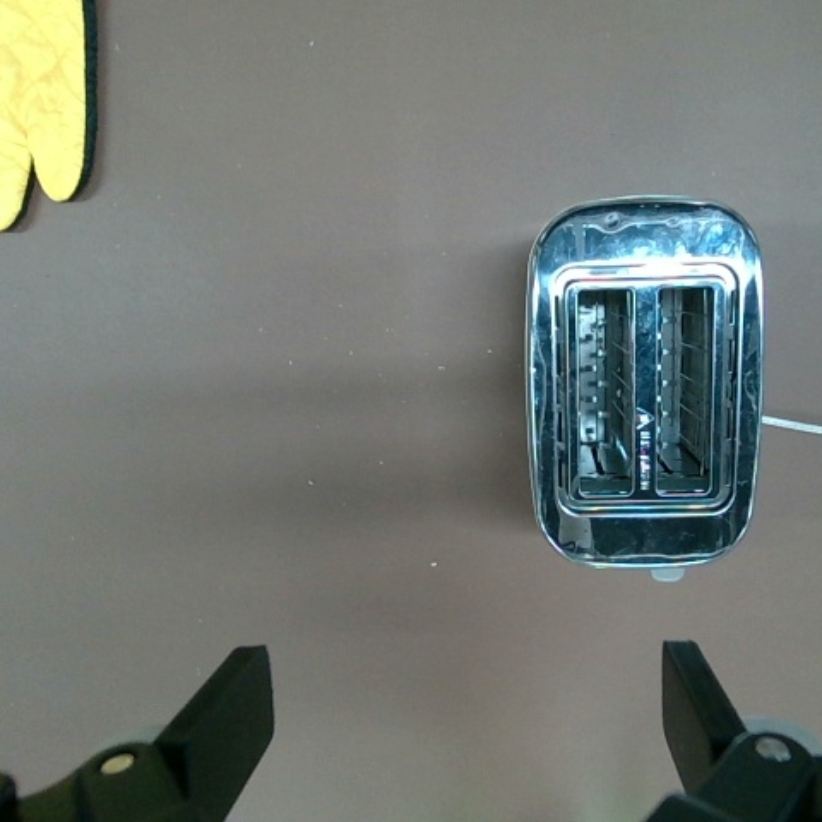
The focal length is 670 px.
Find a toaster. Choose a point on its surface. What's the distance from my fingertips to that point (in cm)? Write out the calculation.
Where the fingertips would meet: at (467, 655), depth: about 16.4 cm
Toaster: at (644, 403), depth: about 44.5 cm
Forward = object depth - fingertip depth = 44.5 - 16.4 = 28.1 cm
Right of the fingertips: about 10.0 cm
Down from the fingertips: about -6.7 cm
Total distance = sqrt(forward^2 + right^2 + down^2) = sqrt(28.1^2 + 10.0^2 + (-6.7)^2) = 30.6 cm
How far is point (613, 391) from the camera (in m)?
0.505
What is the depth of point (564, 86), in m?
0.574
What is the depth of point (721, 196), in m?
0.582
